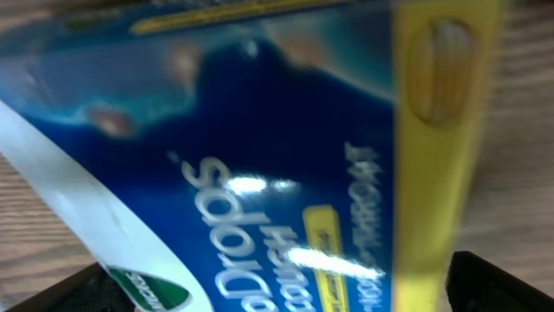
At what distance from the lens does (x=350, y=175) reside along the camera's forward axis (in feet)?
0.189

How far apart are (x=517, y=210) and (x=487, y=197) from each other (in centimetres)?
1.1

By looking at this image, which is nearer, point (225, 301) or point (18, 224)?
point (225, 301)

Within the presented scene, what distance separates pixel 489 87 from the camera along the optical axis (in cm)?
7.3

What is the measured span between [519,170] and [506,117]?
19mm

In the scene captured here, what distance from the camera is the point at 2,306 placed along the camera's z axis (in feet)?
0.509

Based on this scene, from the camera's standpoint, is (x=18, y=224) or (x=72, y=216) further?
(x=18, y=224)

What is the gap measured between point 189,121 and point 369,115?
29 mm

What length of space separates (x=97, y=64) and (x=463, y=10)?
5.5cm

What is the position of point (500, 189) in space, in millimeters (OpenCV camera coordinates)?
(63, 9, 91)

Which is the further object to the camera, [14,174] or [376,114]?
[14,174]

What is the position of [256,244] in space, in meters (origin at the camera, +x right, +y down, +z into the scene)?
(-0.004, 0.017, 0.067)

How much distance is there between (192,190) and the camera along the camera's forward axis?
0.201 feet

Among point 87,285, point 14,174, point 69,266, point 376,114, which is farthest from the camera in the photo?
point 69,266

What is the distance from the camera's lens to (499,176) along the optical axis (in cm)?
8.8

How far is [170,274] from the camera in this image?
0.074m

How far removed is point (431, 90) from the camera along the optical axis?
0.050 meters

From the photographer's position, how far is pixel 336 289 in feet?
0.239

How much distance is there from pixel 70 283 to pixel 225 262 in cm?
3.5

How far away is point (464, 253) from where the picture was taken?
86 millimetres

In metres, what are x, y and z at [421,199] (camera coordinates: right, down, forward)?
(0.026, 0.008, 0.060)

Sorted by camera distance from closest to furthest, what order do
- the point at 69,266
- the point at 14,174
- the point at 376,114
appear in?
the point at 376,114 < the point at 14,174 < the point at 69,266

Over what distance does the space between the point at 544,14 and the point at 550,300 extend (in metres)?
0.056
